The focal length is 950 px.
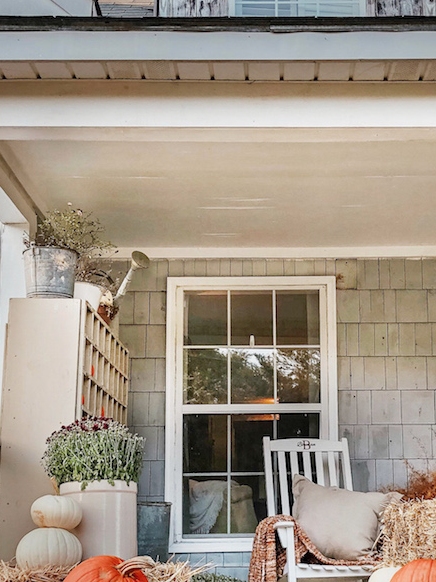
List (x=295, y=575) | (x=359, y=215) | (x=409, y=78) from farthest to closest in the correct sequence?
1. (x=359, y=215)
2. (x=295, y=575)
3. (x=409, y=78)

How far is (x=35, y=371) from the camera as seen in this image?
4528 millimetres

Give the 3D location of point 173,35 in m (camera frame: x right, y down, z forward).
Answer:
(-0.15, -0.87, 3.41)

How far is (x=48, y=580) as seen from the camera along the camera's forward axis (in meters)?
3.24

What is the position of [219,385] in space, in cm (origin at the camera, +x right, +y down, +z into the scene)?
(1, 56, 561)

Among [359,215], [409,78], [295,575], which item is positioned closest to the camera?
[409,78]

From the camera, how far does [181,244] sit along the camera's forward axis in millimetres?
5675

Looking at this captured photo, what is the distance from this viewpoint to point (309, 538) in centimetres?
433

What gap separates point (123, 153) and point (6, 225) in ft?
3.15

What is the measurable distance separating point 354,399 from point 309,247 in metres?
0.94

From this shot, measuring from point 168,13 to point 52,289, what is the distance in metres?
1.57

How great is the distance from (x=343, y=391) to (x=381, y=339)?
0.38 meters

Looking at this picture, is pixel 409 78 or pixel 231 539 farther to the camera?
pixel 231 539

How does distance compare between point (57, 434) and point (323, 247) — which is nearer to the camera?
point (57, 434)

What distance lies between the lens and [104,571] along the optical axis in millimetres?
2842

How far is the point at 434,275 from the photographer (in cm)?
561

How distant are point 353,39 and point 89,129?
3.39 feet

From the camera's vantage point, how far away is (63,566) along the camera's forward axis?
3.52m

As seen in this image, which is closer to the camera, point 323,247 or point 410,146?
point 410,146

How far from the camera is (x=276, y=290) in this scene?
18.8 ft

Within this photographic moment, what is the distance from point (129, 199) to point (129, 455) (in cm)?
150

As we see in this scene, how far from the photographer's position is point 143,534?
491 centimetres

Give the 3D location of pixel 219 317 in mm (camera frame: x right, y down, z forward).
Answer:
(11, 160, 5724)
